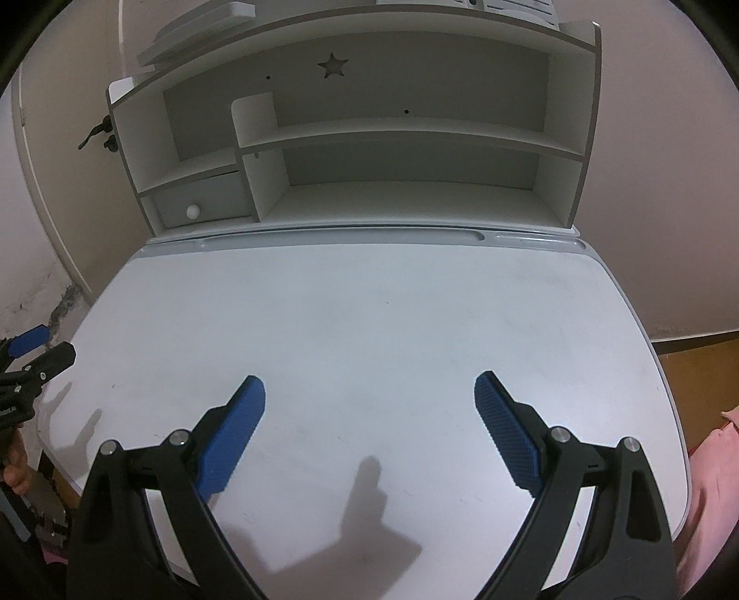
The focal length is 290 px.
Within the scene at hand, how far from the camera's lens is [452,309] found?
25.9cm

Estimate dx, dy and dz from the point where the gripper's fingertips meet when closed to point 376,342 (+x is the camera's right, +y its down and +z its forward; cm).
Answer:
(0.3, -0.4, 10.9)

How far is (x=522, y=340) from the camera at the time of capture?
0.742ft

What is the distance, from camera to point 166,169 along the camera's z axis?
42.4 centimetres

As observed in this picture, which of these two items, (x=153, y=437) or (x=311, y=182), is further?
(x=311, y=182)

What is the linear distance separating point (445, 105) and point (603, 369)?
440 millimetres

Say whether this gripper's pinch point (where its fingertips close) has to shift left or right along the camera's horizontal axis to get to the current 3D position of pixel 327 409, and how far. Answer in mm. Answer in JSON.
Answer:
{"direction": "left", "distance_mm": 33}

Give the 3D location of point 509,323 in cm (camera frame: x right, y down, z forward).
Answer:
(12.9, 1.8, 24.1)

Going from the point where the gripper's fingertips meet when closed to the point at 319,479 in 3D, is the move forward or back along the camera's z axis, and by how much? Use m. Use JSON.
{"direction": "forward", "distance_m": 0.030}

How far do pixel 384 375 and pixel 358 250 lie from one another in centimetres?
16.9

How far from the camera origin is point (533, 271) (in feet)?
0.950

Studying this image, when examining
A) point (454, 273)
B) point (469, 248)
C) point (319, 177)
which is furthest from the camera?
point (319, 177)

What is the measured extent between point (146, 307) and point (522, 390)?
435 mm

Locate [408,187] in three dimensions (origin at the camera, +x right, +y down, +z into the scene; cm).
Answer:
(6.4, -20.1, 45.8)

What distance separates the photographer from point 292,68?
340 millimetres

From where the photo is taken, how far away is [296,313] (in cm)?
26.8

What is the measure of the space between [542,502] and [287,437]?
0.578 ft

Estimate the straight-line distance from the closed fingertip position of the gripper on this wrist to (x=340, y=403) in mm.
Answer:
84

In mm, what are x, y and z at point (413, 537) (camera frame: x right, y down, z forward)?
(25, 142, 128)

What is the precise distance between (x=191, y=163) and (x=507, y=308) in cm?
56.9

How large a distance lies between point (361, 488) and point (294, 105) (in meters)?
0.535

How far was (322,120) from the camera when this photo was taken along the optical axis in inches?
16.15

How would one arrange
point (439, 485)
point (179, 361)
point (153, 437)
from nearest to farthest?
point (439, 485) < point (153, 437) < point (179, 361)

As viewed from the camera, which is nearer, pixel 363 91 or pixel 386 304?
pixel 386 304

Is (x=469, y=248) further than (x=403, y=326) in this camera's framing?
Yes

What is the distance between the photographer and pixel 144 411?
189 mm

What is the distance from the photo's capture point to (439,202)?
16.24 inches
